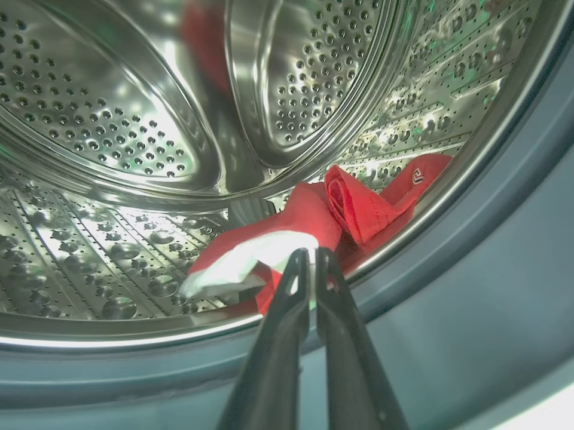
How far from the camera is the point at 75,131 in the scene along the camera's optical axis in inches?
13.76

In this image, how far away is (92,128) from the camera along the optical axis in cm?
34.9

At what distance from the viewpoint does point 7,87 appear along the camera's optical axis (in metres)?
0.316

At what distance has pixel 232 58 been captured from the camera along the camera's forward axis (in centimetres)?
32.5

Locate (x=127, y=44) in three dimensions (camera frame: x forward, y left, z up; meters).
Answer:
(0.314, 0.164, 0.176)

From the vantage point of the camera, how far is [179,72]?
332mm

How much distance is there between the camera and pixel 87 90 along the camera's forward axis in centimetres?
33.1

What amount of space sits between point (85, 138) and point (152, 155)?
74mm

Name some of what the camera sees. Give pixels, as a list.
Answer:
- grey rubber gasket (557, 209)

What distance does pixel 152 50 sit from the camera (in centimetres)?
31.9

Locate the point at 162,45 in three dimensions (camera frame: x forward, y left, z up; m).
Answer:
(0.317, 0.128, 0.176)

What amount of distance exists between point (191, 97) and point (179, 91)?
0.048 ft

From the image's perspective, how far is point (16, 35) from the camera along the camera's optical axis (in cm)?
29.0
